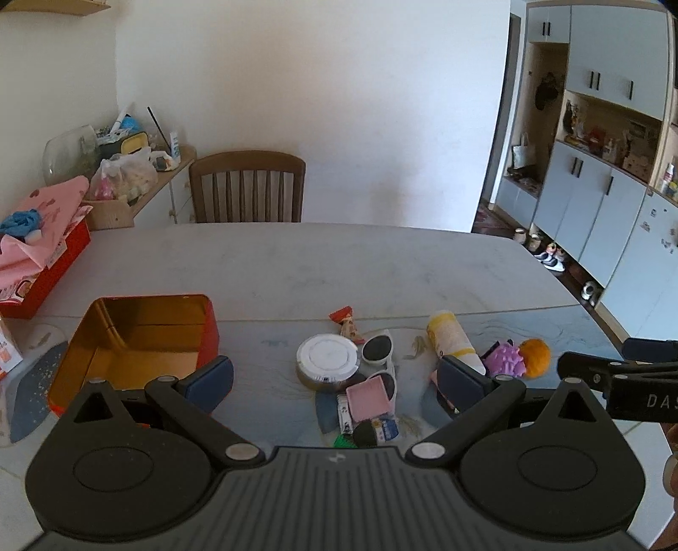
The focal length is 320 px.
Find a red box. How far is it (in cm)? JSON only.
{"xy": [79, 237], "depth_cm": 52.9}
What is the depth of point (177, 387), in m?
0.094
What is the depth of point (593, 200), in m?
1.653
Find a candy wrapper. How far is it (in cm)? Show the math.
Location: (342, 316)
Edge pixels: (339, 310), (356, 344)
Size in the image = √((356 - 339)² + (344 - 310)²) = 38 px
True size ≈ 5.3 cm
Distance = focal length · true size / size in the image = 320 · 5.3 / 38 = 44.6 cm
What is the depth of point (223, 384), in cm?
11.5
